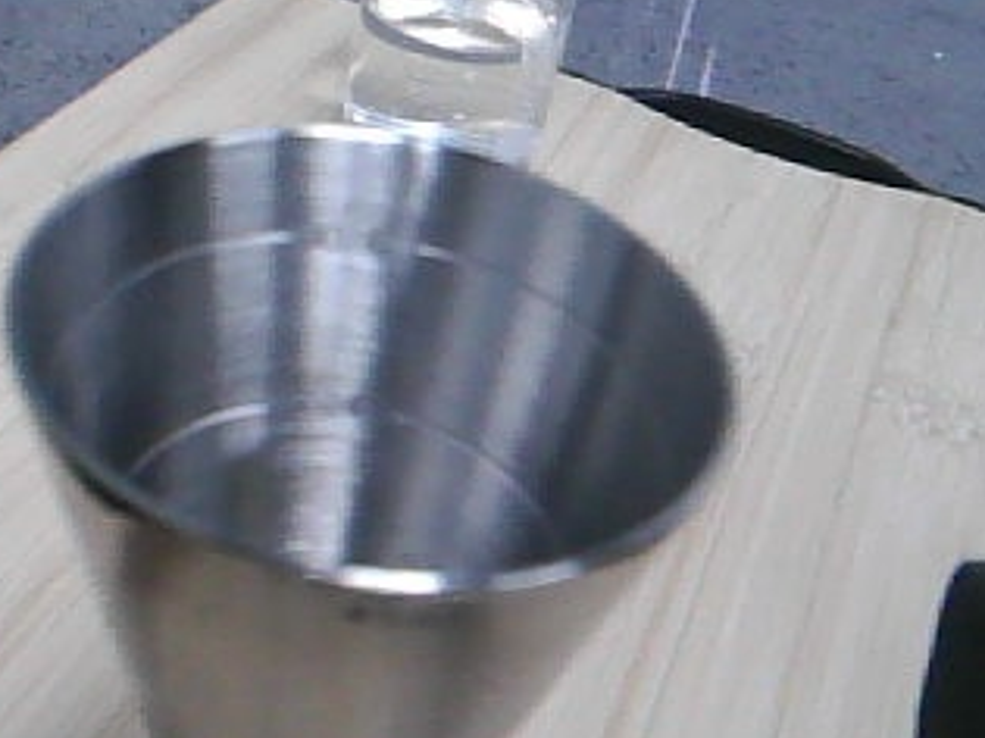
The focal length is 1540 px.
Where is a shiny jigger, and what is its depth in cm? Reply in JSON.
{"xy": [376, 404], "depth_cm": 13.0}
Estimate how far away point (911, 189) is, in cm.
38.0
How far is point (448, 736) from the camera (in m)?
0.101
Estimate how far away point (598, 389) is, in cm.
11.8
